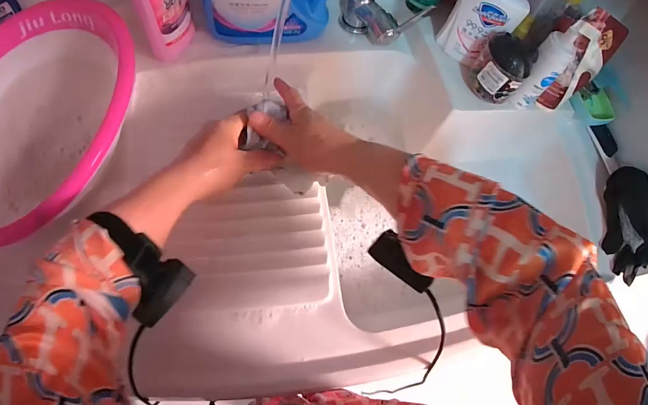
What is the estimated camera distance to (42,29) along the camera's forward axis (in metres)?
0.356

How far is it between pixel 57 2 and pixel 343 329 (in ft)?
1.931

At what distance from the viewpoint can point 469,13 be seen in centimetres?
39.7

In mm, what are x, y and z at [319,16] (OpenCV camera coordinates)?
(1, -265, 466)

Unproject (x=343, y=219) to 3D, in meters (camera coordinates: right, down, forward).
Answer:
(0.030, 0.026, 0.553)

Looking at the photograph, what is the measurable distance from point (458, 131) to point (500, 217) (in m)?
0.319

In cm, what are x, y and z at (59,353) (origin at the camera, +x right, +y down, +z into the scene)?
(-16.5, 10.2, 17.0)

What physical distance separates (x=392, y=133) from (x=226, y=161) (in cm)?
34.6

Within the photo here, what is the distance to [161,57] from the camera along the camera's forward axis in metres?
0.450

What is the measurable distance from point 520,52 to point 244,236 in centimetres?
41.6

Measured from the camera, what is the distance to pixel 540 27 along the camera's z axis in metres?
0.414

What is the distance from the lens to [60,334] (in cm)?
17.6

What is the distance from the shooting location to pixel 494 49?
38.6 cm

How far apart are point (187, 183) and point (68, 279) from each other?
144mm

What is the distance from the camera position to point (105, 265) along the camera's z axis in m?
0.223

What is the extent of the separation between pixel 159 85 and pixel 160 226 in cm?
26.9

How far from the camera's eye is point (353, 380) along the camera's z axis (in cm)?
38.2

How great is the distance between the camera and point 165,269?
0.927ft

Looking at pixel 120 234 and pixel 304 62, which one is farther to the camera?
pixel 304 62
